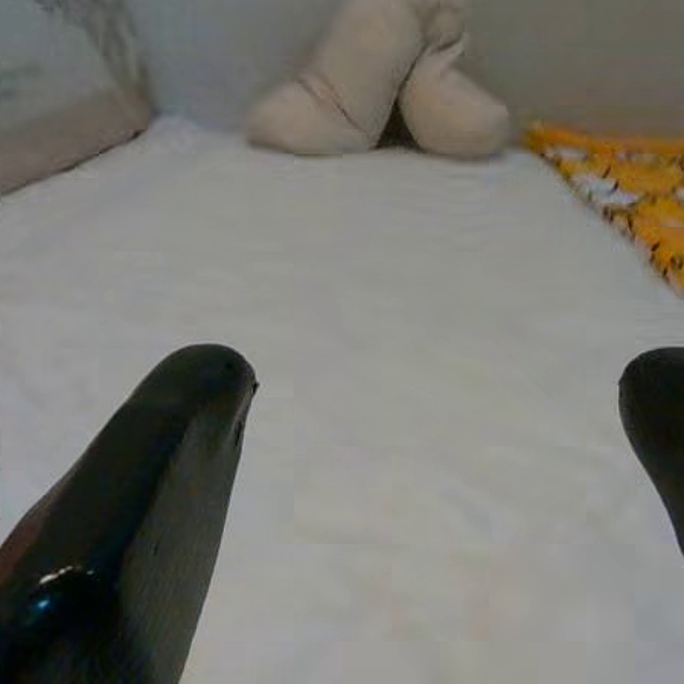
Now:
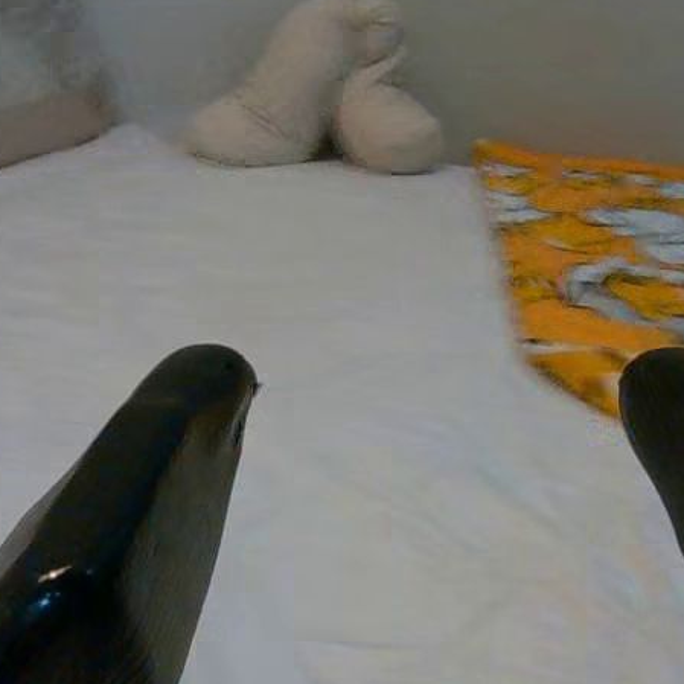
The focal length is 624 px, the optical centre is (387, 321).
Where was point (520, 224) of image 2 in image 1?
[630, 206]
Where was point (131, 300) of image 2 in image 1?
[322, 300]
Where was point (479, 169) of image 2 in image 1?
[542, 153]
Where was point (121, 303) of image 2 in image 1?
[315, 303]
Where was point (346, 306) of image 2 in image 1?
[530, 295]
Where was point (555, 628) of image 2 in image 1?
out of view
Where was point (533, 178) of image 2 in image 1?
[601, 161]
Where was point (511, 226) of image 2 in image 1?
[624, 208]
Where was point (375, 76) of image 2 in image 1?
[445, 61]
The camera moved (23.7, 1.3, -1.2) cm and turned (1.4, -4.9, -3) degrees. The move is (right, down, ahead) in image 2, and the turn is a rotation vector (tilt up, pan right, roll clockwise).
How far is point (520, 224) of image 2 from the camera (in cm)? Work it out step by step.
In image 1: (630, 206)
Lens distortion: small
With the camera's turn undone = (630, 206) rotated by (-1.4, 4.9, 3) degrees = (698, 232)
Shift in x = 698 - 520 = 178 px
Pixels from centre = 698 - 387 = 311 px
Depth = (focal length · move right - pixels from centre · move ahead) / shift = (624 · 23.7 - 311 · (-1.2)) / 178 = (14788.8 - (-373.2)) / 178 = 15162 / 178 = 85.2 cm
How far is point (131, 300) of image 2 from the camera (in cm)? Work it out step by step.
In image 1: (322, 300)
Lens distortion: small
With the camera's turn undone = (322, 300) rotated by (-1.4, 4.9, 3) degrees = (376, 313)
Shift in x = 376 - 131 = 245 px
Pixels from centre = 376 - 387 = -11 px
Depth = (focal length · move right - pixels from centre · move ahead) / shift = (624 · 23.7 - (-11) · (-1.2)) / 245 = (14788.8 - 13.2) / 245 = 14775.6 / 245 = 60.3 cm
